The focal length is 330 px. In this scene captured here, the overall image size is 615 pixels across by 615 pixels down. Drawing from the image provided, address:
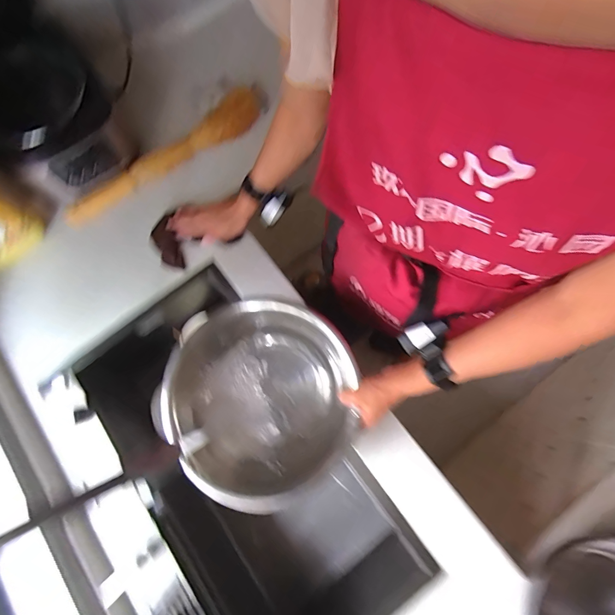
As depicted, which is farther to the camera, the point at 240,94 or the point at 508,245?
the point at 240,94

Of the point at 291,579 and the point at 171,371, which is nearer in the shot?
the point at 171,371

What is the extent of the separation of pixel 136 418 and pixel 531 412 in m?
1.161

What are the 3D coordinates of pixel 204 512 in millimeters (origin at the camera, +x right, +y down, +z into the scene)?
(-225, 447, 727)

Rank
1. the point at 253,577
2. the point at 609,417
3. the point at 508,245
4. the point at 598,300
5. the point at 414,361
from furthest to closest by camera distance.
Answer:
the point at 609,417 → the point at 253,577 → the point at 414,361 → the point at 598,300 → the point at 508,245

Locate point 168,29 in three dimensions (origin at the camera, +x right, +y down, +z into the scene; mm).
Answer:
(-344, -688, 824)

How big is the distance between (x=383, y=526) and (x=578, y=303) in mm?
697

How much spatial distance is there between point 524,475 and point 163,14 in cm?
145.9

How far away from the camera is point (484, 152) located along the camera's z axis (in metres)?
0.202

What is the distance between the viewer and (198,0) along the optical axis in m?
0.882

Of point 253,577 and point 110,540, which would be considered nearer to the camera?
point 110,540

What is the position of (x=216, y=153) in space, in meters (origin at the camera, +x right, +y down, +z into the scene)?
(-0.210, -0.353, 0.764)

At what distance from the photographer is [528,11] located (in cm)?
15.9

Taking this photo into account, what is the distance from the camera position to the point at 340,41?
0.717 feet

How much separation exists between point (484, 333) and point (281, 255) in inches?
34.73

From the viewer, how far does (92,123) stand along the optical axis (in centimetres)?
67.1

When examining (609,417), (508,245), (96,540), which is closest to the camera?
(508,245)

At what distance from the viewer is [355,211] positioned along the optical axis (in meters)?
0.368

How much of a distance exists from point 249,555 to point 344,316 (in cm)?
65.4

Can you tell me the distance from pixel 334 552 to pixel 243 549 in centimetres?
20.4

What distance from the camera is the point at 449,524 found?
1.956ft

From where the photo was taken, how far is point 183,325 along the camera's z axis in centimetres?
81.9

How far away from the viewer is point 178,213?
28.84 inches
